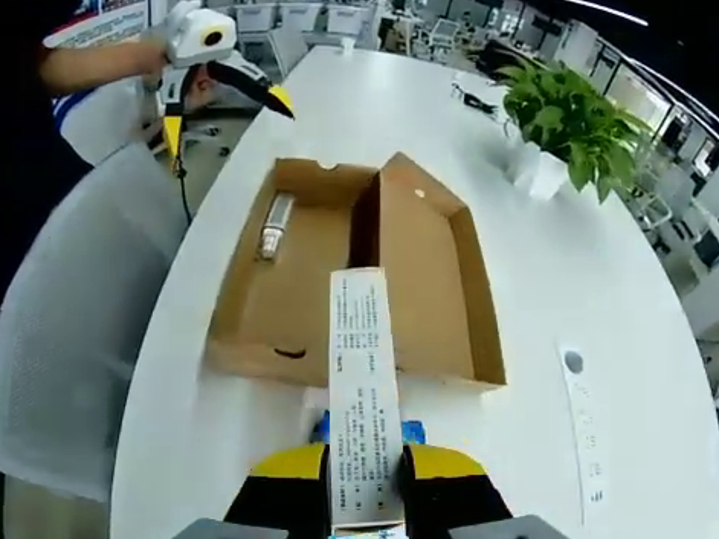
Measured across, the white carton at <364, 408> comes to 3 cm.
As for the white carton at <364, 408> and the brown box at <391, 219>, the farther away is the brown box.
